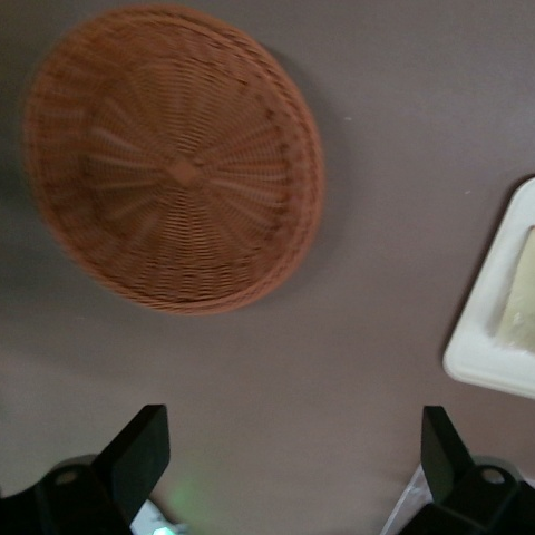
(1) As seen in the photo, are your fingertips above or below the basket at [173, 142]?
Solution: below
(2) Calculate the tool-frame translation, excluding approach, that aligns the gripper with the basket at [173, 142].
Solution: left: 14.7 cm, up: 13.8 cm
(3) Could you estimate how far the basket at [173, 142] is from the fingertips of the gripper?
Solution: 36.5 cm
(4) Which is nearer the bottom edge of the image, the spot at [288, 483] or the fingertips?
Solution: the spot at [288, 483]
